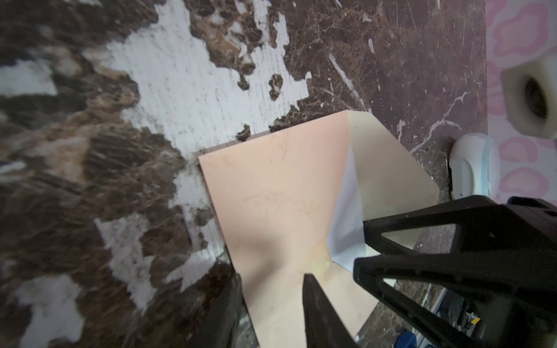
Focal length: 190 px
please estimate depth for pixel (x=155, y=324)
A: 3.1 in B: 5.8 in
A: 3.1 in
I'd like the distance from the camera to pixel (x=435, y=122).
A: 9.9 in B: 6.4 in
A: 9.9 in
How far apart, point to point, are pixel (x=435, y=122) and pixel (x=365, y=195)?
A: 28.4 in B: 56.2 in C: 14.4 in D: 7.3 in
D: 7.3 in
Is pixel (x=365, y=195) located more distant from the camera compared to pixel (x=89, y=95)?
A: Yes B: No
A: Yes
